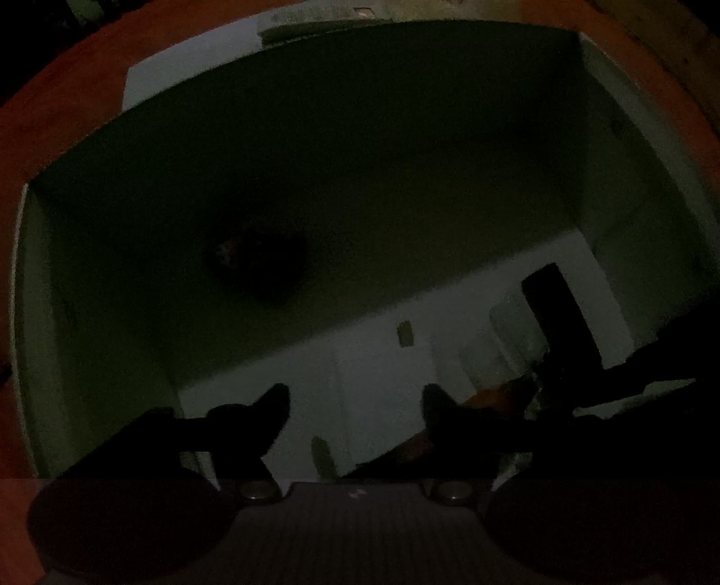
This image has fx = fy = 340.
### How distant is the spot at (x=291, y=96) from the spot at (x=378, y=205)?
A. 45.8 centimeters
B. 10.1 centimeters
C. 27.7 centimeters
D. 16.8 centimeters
B.

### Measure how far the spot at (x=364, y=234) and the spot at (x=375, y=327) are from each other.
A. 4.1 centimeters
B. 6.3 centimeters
B.

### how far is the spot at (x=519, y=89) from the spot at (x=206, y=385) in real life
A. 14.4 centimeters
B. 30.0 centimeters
B.

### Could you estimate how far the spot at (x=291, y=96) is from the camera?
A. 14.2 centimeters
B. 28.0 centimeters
A.

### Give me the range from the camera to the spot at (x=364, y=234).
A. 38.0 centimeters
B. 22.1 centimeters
B.

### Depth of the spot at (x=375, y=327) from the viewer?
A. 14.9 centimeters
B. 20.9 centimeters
B.

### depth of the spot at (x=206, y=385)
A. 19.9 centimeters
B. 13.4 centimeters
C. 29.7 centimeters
A.

